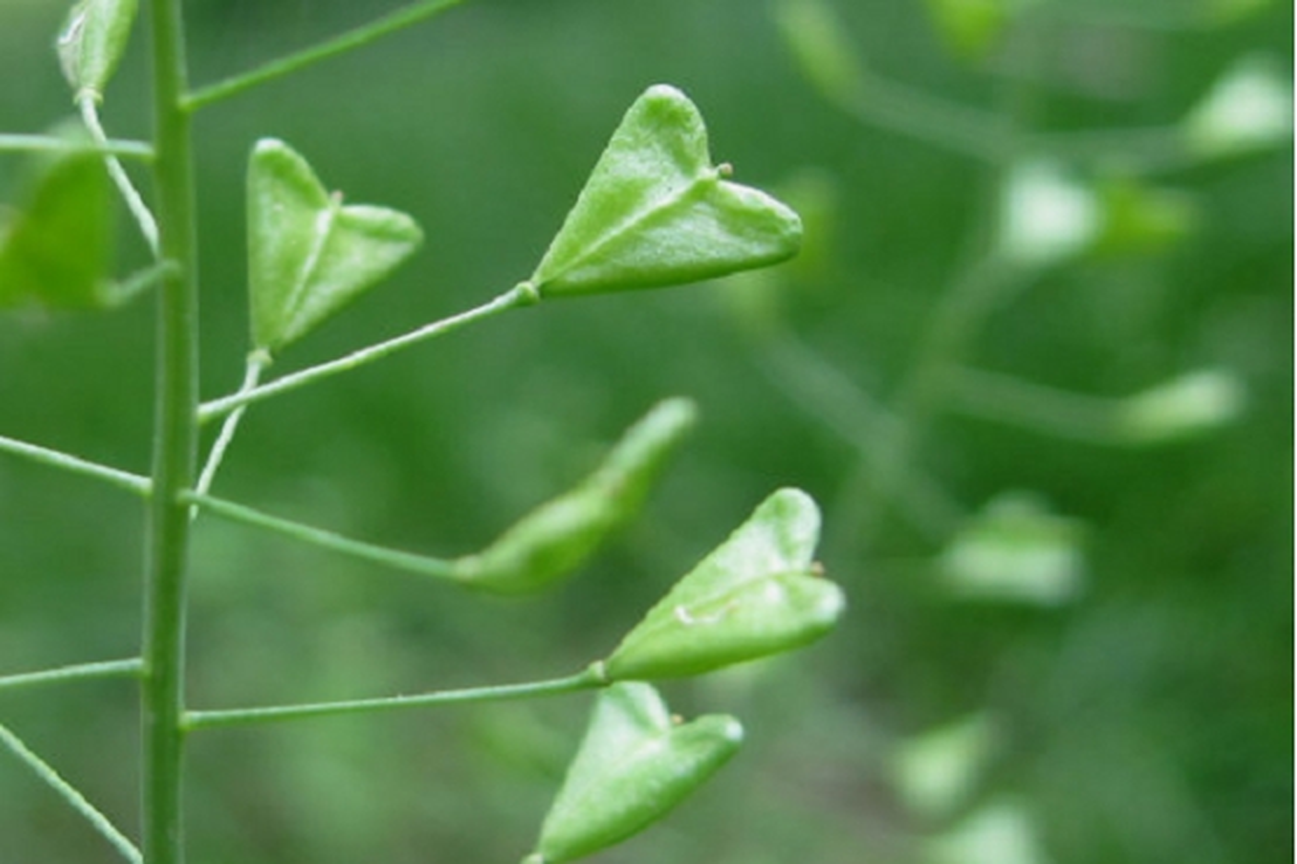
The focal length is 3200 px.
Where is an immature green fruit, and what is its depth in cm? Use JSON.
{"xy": [663, 211], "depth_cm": 8.6}
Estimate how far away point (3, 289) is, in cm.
7.3
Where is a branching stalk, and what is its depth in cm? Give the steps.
Pixel: (396, 701)
Edge pixels: (186, 724), (607, 682)
Apparent span = sqrt((607 - 186)^2 + (724 - 682)^2) = 423 px
Physical span ≈ 1.1 cm
Depth = focal length * physical span / apparent span = 3200 * 1.1 / 423 = 8.3 cm
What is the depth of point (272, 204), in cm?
9.0
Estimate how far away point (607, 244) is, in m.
0.086
